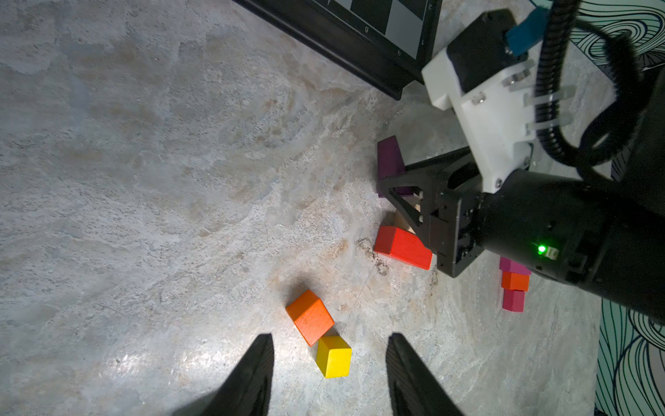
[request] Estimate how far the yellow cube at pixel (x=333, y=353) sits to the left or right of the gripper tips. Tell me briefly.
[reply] Estimate: 5 millimeters to the right.
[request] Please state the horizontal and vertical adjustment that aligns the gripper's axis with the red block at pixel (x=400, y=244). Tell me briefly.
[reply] Shift 78 millimeters to the right and 55 millimeters down.
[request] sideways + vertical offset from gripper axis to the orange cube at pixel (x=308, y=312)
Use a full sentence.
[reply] Move the gripper 17 millimeters to the left and 76 millimeters down.
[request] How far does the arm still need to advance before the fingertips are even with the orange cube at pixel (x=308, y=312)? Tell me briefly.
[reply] Approx. 82 millimeters.
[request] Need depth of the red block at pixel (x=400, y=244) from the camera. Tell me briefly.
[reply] Around 251 millimeters.
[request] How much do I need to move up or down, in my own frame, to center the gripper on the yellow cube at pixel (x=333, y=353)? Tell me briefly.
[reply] 120 millimeters down.
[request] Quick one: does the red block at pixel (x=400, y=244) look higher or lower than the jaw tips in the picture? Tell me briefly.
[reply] In the picture, the red block at pixel (x=400, y=244) appears higher than the jaw tips.
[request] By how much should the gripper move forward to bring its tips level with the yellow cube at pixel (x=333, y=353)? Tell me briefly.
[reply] 76 millimeters forward.
